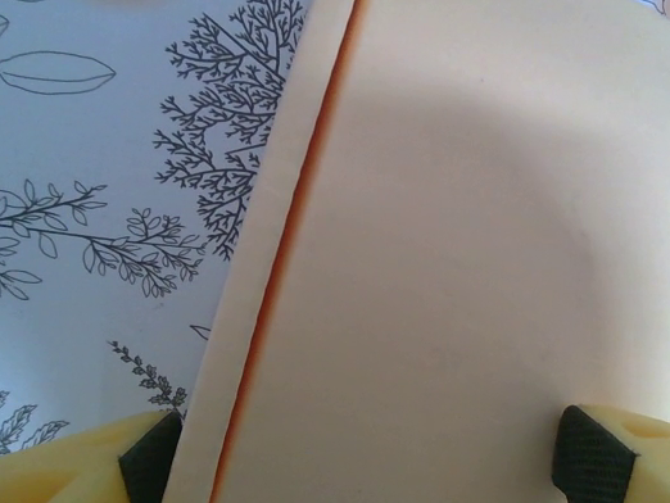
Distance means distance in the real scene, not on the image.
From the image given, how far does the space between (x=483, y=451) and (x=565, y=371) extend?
2.0 cm

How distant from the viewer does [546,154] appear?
0.262ft

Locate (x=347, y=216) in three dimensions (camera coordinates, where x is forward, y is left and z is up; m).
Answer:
(0.074, -0.002, 0.005)

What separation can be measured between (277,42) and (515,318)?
0.07m

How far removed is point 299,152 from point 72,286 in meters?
0.06

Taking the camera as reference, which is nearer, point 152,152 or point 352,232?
point 352,232

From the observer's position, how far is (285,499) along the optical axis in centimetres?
7.7

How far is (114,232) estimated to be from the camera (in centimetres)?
10.5

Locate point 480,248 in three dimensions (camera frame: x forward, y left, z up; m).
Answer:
(0.079, -0.023, 0.001)

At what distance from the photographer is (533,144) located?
7.9 cm

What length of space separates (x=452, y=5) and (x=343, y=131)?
0.03 metres

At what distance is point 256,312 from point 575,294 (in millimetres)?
54

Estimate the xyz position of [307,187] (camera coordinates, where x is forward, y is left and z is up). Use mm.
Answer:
(73, 4, 9)

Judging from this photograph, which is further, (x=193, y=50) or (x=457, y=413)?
(x=193, y=50)

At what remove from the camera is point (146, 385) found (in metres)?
0.11

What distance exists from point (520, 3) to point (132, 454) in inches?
3.64

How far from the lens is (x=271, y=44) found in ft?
0.35

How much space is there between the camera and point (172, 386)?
0.362ft

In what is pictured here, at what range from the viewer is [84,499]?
65 mm

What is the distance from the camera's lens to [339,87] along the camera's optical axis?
0.238ft

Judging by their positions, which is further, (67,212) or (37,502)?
(67,212)
